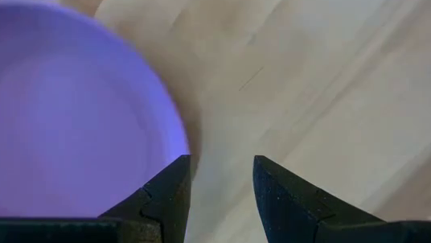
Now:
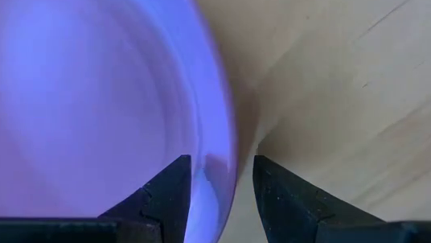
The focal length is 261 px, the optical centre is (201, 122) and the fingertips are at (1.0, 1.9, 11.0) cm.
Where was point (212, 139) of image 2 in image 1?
[175, 147]
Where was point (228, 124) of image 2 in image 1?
[183, 138]
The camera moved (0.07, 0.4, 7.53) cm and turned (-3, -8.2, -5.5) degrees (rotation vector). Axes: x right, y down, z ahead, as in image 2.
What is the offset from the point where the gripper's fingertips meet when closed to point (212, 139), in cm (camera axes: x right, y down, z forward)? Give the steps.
In image 1: (175, 147)
Lens distortion: small
With the camera's turn undone = (175, 147) rotated by (3, 8.2, 5.5) degrees = (211, 132)
Shift in y = 132 - 139 = -7 px, too small to triangulate
Depth by eye ≈ 10.6 cm
Right of the camera = (x - centre x) * depth / focal length = (212 - 201) * 10.6 / 261 = 0.4 cm
Down from the camera = (y - centre y) * depth / focal length = (139 - 122) * 10.6 / 261 = 0.7 cm
Offset = (right, down, depth) - fingertips = (0.4, 0.7, 10.6) - (1.0, 1.9, 11.0) = (-0.6, -1.2, -0.4) cm
Would closing now pinch that exact spot? maybe
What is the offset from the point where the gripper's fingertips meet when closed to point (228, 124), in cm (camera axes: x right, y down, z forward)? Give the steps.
In image 1: (183, 138)
Lens distortion: small, but the parallax is too slight for a reliable depth
Depth by eye ≈ 10.0 cm
Right of the camera = (x - centre x) * depth / focal length = (228 - 201) * 10.0 / 261 = 1.0 cm
Down from the camera = (y - centre y) * depth / focal length = (124 - 122) * 10.0 / 261 = 0.1 cm
Offset = (right, down, depth) - fingertips = (1.0, 0.1, 10.0) - (1.0, 1.9, 11.0) = (0.0, -1.8, -1.0) cm
Would closing now pinch that exact spot? no
